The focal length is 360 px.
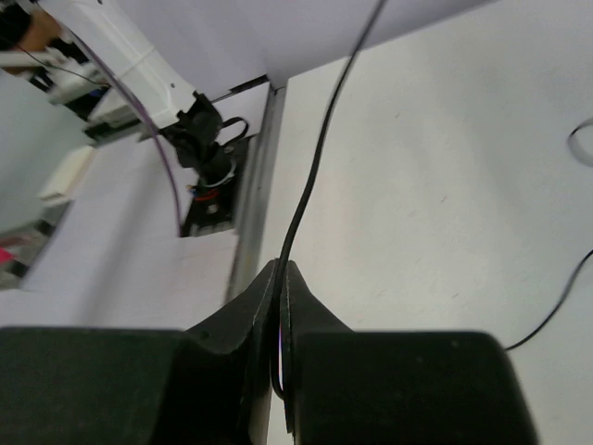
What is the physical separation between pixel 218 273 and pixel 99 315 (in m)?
0.325

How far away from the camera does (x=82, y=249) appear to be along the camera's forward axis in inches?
35.80

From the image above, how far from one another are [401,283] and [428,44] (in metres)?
0.405

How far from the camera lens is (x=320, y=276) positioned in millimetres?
436

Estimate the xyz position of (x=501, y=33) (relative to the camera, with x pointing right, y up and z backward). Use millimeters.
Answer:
(271, 257, -474)

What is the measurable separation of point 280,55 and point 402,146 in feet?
1.524

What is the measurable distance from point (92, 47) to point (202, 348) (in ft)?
1.591

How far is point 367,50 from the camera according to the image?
2.175ft

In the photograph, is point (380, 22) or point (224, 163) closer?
point (224, 163)

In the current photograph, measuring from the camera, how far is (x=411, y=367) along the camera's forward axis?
3.2cm

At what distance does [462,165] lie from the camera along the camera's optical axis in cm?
39.9

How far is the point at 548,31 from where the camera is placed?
42.8cm

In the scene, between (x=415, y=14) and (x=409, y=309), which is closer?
(x=409, y=309)

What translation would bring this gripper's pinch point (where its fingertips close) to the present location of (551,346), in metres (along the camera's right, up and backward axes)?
(0.194, -0.071, -0.115)

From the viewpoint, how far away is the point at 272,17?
2.420ft

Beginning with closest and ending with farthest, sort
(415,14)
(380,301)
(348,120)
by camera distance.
(380,301)
(348,120)
(415,14)

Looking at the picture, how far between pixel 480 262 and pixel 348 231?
0.525 feet

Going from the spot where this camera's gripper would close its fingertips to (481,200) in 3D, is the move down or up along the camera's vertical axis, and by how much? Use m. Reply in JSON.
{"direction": "up", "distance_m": 0.044}

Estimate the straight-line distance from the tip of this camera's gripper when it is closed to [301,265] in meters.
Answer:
0.318

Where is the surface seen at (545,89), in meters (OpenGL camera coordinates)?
(0.268, 0.150, -0.387)

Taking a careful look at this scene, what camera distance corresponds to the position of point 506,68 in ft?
1.434

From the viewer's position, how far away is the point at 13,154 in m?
1.809

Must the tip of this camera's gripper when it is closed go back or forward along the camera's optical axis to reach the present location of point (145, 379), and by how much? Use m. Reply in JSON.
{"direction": "back", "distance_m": 0.118}

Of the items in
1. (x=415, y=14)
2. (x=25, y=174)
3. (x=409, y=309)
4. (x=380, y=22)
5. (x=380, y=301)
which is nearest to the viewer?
(x=409, y=309)

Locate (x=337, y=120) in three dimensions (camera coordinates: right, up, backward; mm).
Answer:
(67, 177, -597)

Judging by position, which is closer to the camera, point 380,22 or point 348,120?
point 348,120

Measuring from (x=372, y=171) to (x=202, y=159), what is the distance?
250mm
